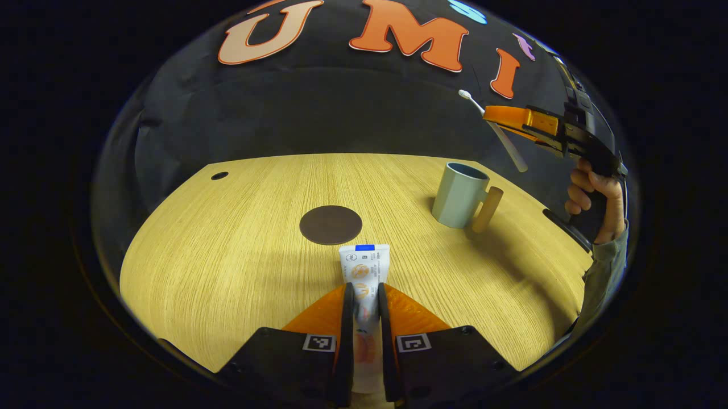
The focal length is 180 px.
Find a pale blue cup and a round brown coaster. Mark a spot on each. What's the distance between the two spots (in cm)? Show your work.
Pale blue cup: pixel (459, 196), depth ≈ 26.5 cm
Round brown coaster: pixel (330, 225), depth ≈ 27.0 cm
Offset in the image plane ≈ 21.0 cm
Depth offset = 27.0 - 26.5 = 0.5 cm
Distance = √(offset in the image plane² + depth offset²) = √(21.0² + 0.5²) = 21.0 cm
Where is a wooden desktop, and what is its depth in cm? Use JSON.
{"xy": [227, 272], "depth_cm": 16.7}
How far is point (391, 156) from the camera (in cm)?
61.5
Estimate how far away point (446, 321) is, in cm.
14.8
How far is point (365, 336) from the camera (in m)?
0.107
